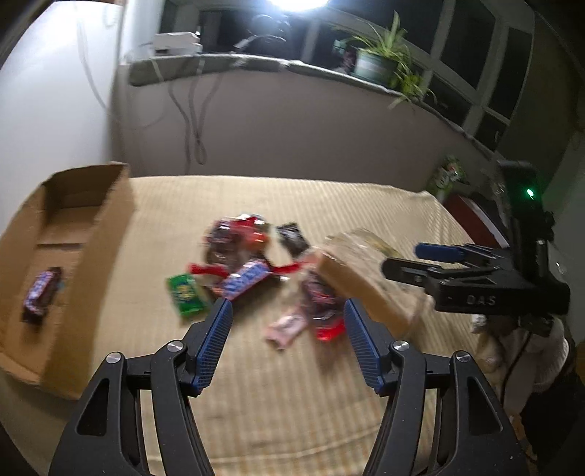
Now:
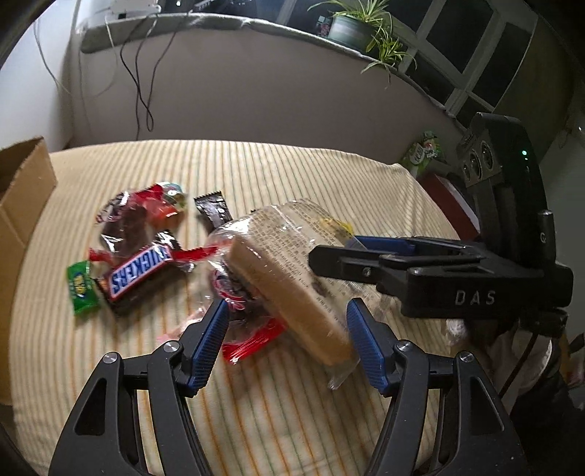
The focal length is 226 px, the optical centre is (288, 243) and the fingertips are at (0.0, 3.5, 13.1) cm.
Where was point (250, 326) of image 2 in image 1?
[335, 316]
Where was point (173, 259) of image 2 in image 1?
[271, 272]
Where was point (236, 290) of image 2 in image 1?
[326, 291]
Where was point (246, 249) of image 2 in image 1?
[334, 262]
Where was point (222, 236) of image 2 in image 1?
[311, 254]
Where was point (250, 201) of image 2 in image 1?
[317, 230]
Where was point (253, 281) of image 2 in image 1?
[338, 285]
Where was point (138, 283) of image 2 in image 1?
[247, 290]
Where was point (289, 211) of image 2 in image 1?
[354, 236]
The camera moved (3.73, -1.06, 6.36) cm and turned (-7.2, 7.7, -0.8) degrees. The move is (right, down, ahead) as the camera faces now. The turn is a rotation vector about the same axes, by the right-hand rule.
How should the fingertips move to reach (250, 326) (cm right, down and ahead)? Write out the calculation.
Same point in image 1: (335, 316)
Lens distortion: too large to triangulate
Depth by eye ≈ 13.1 cm
Right of the camera ≈ -2.3 cm
Down from the camera ≈ 5.1 cm
Offset = (right, down, depth) - fingertips = (-2.3, 5.1, 13.1) - (0.0, 3.5, 13.1) = (-2.3, 1.6, 0.0) cm
Would the fingertips close on that exact spot? maybe
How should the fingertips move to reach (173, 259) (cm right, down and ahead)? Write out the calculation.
Same point in image 1: (271, 272)
Lens distortion: too large to triangulate
Depth by eye ≈ 14.2 cm
Right of the camera ≈ -8.0 cm
Down from the camera ≈ 1.1 cm
Offset = (right, down, depth) - fingertips = (-8.0, 1.1, 14.2) - (0.0, 3.5, 13.1) = (-8.0, -2.4, 1.1) cm
Would the fingertips close on that exact spot? no
